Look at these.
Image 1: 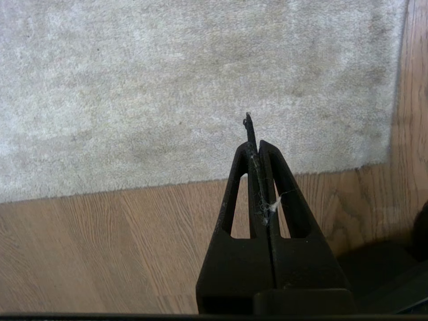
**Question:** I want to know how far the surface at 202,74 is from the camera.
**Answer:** 436 mm

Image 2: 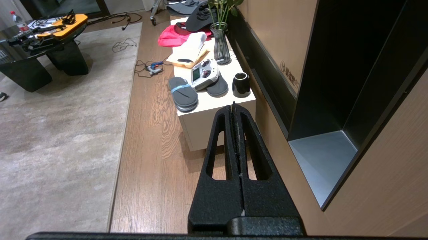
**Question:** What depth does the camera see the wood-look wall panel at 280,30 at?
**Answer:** 745 mm

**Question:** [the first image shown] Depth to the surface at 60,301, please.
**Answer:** 694 mm

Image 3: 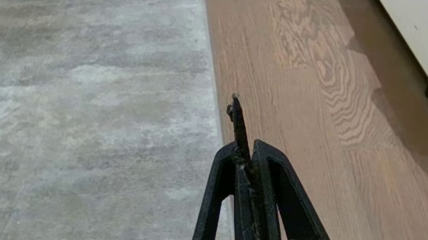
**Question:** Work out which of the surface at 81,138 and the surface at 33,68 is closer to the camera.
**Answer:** The surface at 81,138

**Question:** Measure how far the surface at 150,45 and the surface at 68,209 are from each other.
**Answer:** 582 mm

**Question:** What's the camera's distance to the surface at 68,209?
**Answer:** 939 mm

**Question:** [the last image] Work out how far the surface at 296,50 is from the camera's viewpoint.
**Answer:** 1353 mm

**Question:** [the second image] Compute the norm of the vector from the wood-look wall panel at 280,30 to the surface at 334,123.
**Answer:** 425 mm

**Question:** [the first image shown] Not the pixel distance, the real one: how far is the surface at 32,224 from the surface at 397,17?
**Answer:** 738 mm

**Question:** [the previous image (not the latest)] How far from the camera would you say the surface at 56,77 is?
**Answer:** 2130 mm

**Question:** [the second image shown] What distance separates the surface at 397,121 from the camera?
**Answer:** 367 mm

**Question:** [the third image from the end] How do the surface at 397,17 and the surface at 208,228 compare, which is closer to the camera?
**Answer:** The surface at 397,17

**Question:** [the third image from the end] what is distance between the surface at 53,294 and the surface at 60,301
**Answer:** 23 mm

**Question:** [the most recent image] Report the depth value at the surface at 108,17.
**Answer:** 1480 mm

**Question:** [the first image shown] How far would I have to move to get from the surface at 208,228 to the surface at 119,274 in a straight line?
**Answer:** 240 mm

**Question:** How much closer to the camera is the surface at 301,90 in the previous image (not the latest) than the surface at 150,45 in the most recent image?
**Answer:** 663 mm

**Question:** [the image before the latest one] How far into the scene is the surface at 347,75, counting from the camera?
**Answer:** 714 mm

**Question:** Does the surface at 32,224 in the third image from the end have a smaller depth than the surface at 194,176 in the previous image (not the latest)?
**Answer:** Yes

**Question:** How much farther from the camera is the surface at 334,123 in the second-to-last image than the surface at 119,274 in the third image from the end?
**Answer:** 213 mm

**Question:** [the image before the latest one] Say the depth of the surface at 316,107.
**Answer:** 771 mm

